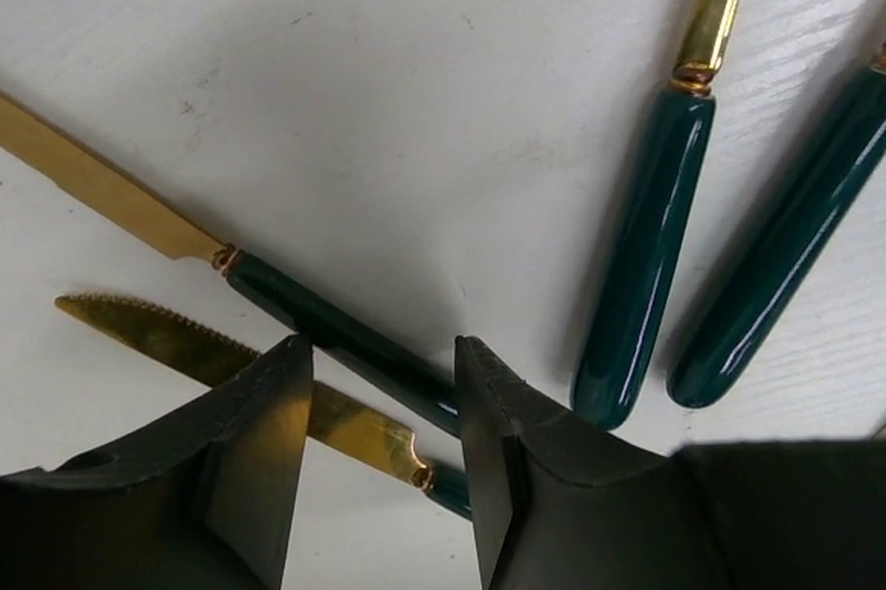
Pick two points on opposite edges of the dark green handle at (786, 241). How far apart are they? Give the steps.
Physical size ≈ 1.3 cm
Endpoints: (761, 225), (815, 260)
Size in the image = sqrt((815 - 761)^2 + (260 - 225)^2) = 64 px
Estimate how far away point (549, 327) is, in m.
0.150
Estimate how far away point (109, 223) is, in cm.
14.6
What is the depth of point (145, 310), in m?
0.159
